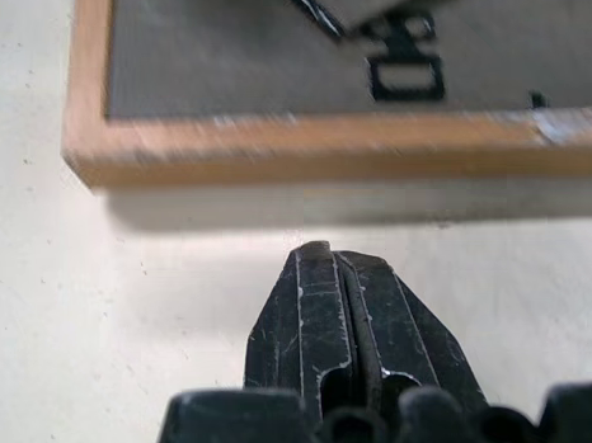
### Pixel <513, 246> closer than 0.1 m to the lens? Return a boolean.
false

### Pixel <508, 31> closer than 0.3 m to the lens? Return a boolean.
true

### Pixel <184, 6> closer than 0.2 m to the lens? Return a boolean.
true

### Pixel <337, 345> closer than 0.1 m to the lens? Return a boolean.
true

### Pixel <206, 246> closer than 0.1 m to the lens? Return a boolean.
false

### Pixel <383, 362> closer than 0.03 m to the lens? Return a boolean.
false

